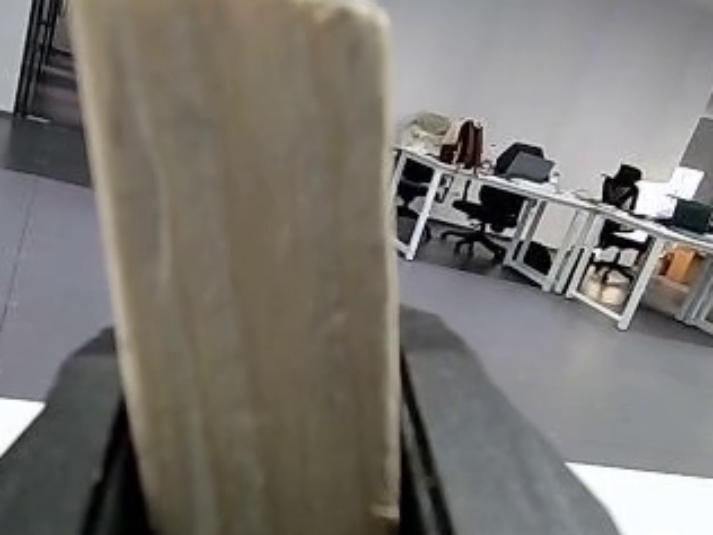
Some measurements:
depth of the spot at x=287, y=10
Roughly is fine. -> About 57 millimeters.
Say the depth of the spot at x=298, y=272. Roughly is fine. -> About 60 millimeters.
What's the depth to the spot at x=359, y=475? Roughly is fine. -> About 63 millimeters.
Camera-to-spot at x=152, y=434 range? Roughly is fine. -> About 61 millimeters.
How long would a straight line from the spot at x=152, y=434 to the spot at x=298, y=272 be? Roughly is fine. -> About 20 millimeters.
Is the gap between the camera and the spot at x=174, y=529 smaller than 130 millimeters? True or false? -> True.
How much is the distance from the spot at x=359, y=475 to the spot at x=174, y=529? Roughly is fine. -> About 18 millimeters.
